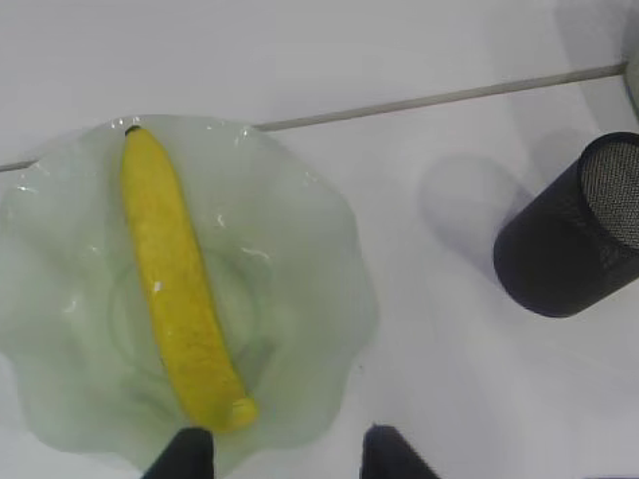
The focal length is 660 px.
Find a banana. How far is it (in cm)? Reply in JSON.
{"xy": [209, 386], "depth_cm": 35.0}
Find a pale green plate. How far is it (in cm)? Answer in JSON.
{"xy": [58, 302], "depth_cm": 39.1}
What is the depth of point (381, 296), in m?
0.45
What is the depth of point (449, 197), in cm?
48.5
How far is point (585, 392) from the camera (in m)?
0.45
